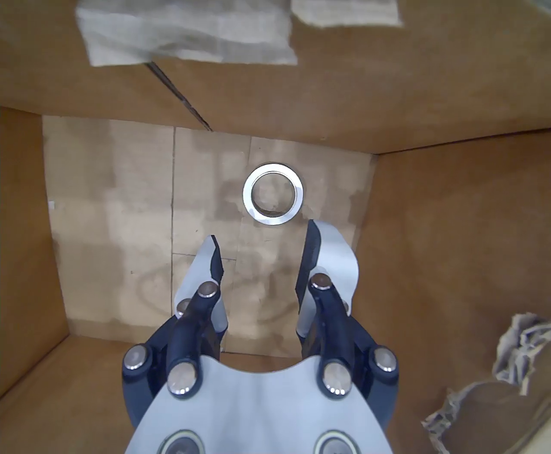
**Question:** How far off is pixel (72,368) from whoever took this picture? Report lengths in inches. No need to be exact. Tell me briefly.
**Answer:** Somewhere near 7 in.

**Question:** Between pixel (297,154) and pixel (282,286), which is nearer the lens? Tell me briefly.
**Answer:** Pixel (297,154) is closer.

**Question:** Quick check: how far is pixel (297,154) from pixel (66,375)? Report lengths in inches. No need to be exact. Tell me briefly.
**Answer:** Just about 11 in.

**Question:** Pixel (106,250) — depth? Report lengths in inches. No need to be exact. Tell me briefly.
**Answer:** Somewhere near 8 in.

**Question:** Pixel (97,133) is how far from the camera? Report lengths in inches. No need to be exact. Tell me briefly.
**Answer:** Pixel (97,133) sits about 7 in away.

